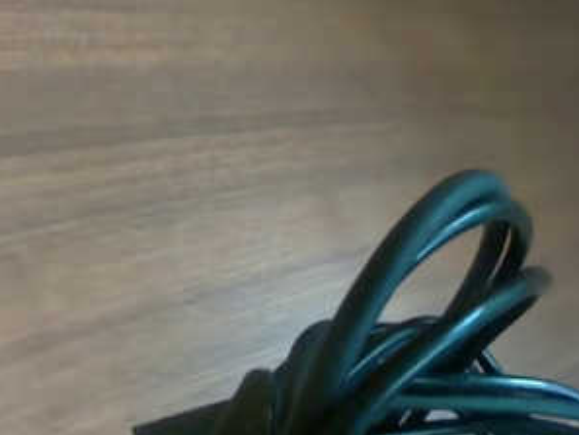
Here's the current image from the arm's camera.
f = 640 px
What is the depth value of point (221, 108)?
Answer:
It's 0.418 meters away.
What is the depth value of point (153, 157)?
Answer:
It's 0.376 meters away.
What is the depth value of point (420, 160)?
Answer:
It's 0.510 meters away.
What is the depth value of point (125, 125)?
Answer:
It's 0.373 meters away.
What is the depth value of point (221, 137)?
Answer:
It's 0.409 meters away.
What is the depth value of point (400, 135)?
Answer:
It's 0.507 meters away.
